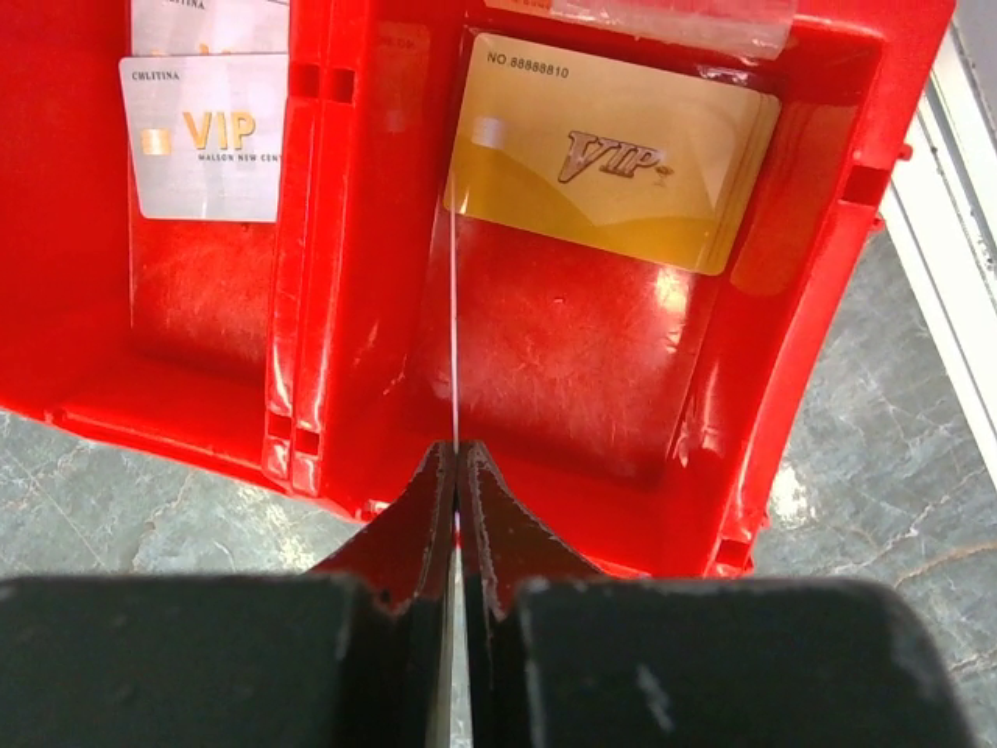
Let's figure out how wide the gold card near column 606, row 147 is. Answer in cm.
Close to 5 cm.
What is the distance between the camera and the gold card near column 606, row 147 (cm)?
That's 20 cm.
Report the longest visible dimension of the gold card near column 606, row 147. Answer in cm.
Maybe 9 cm.
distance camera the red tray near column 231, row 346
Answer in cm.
Roughly 26 cm.
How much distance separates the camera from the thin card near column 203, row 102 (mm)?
Depth: 227 mm.
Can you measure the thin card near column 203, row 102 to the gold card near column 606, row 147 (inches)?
I get 5 in.
